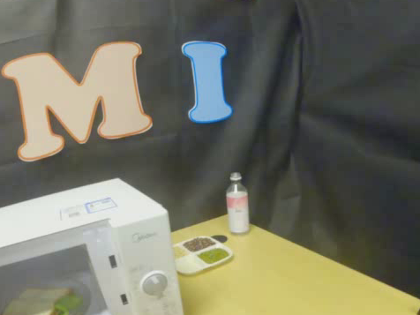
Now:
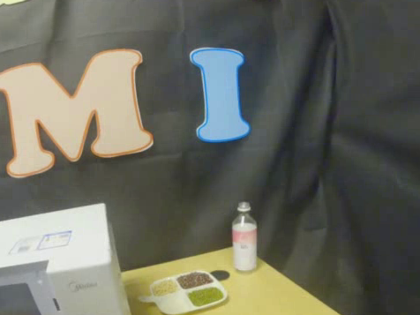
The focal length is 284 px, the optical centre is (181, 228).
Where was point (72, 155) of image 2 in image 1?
[81, 138]
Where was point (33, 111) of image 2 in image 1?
[43, 98]
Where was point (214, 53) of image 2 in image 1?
[202, 45]
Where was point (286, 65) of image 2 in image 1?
[261, 56]
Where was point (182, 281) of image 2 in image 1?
[188, 246]
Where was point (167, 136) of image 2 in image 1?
[162, 118]
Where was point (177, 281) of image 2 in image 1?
[184, 247]
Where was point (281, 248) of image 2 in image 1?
[263, 215]
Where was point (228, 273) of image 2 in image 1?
[225, 237]
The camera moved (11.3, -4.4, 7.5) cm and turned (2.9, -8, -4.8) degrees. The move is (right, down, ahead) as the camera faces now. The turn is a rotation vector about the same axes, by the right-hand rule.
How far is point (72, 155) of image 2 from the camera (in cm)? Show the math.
In image 1: (81, 138)
Lens distortion: too large to triangulate
Depth by eye ≈ 59.9 cm
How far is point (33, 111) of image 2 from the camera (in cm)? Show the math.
In image 1: (43, 98)
Lens distortion: too large to triangulate
Depth by eye ≈ 52.7 cm
